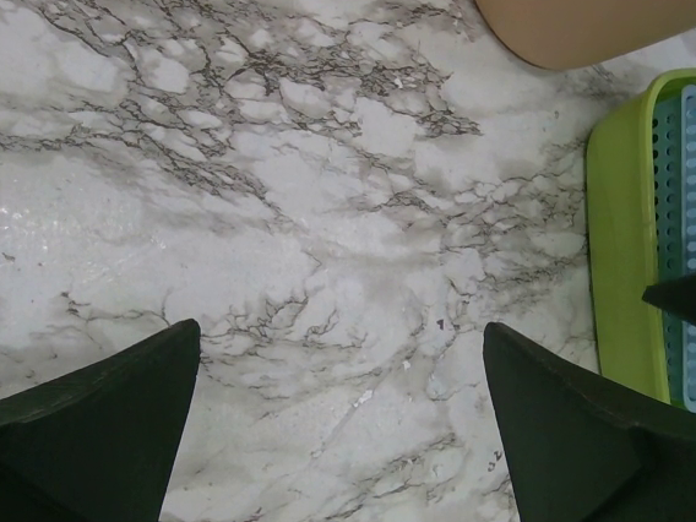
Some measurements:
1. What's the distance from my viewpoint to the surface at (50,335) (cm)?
26.9
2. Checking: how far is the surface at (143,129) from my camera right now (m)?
0.295
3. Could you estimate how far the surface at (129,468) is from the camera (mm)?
103
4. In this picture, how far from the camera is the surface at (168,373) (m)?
0.125
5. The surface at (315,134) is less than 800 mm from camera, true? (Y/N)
Y
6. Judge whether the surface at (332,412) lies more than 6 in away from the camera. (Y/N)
Y
